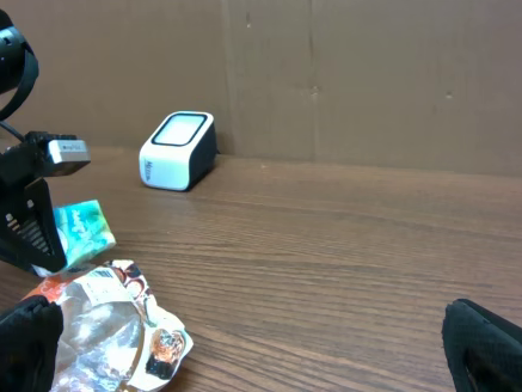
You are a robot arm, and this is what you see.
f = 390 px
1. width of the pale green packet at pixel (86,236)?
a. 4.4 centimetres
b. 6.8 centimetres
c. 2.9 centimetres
a
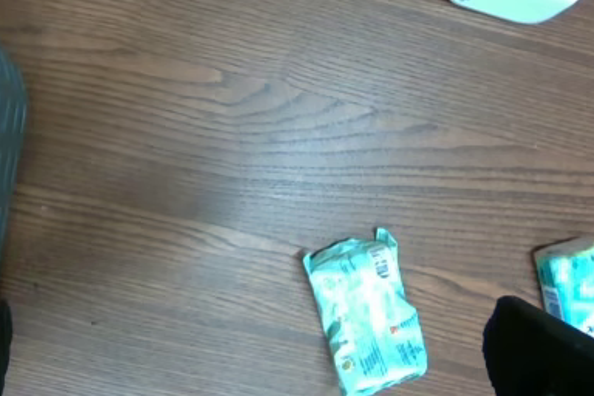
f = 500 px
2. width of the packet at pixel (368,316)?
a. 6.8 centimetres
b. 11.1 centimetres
a
